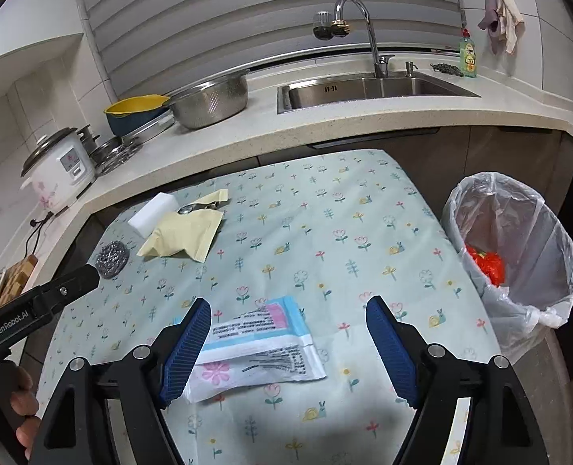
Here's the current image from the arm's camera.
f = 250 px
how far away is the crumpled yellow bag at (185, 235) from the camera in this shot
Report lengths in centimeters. 33.5
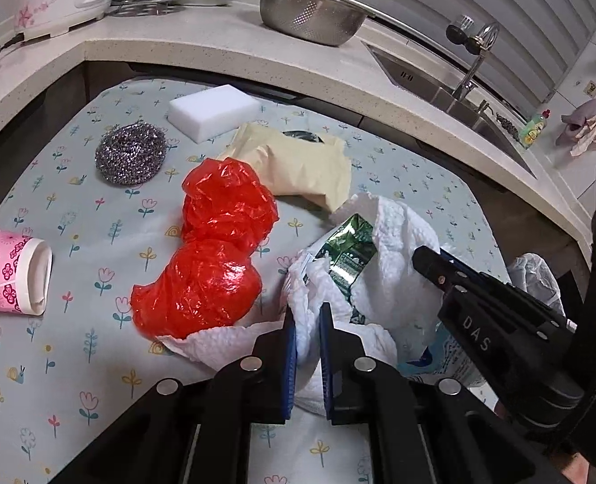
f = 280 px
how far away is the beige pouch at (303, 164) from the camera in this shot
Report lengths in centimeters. 25.7
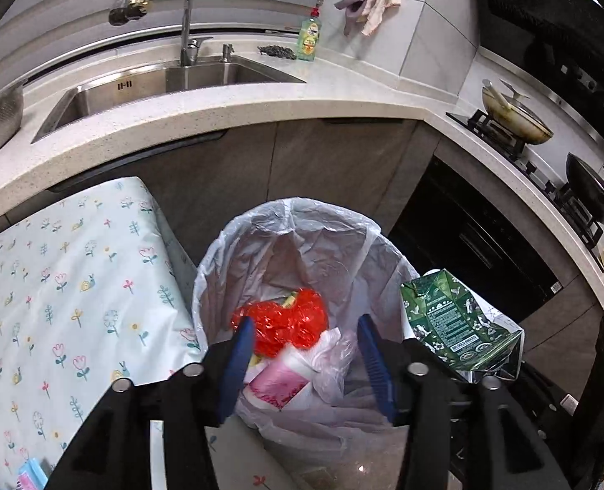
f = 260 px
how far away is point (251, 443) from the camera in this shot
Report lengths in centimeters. 13.6
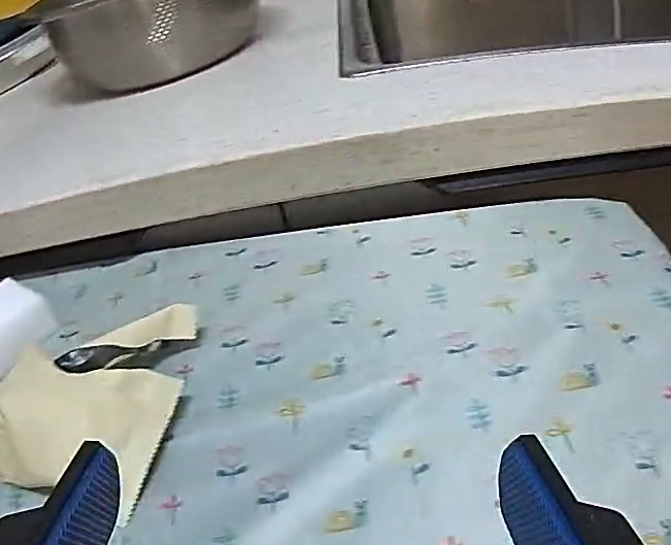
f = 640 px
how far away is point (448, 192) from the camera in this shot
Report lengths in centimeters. 44.6
